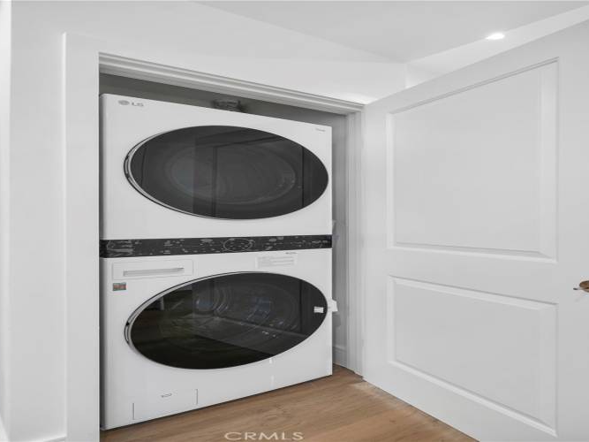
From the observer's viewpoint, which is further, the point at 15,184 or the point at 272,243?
the point at 272,243

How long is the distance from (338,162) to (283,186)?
0.69 metres

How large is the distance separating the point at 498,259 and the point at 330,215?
1076mm

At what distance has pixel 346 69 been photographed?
258 cm

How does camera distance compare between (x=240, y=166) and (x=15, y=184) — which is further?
(x=240, y=166)

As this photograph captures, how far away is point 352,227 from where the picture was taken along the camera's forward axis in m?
2.77

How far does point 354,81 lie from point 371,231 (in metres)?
0.91

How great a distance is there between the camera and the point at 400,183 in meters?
2.31

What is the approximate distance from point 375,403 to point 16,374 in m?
1.66

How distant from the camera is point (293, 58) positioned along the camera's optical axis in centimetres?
238

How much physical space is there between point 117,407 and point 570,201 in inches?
81.6

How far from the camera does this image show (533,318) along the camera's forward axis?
65.2 inches

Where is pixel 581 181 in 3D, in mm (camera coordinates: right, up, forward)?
(1022, 140, 1501)

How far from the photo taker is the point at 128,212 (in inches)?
78.4

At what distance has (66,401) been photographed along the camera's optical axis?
1.79 metres

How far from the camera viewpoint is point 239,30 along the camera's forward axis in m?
2.21

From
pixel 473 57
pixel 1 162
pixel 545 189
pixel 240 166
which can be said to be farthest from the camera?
pixel 473 57

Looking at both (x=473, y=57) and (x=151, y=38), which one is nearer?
(x=151, y=38)

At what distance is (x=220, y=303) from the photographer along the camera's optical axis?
7.39 ft

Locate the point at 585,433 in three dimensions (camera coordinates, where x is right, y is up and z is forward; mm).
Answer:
(1027, -751, 1490)

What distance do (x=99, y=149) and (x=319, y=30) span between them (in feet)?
4.29

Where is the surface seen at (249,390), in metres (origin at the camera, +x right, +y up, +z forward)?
(-0.24, -0.92, 2.36)

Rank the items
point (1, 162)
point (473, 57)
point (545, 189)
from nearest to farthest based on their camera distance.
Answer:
point (545, 189), point (1, 162), point (473, 57)
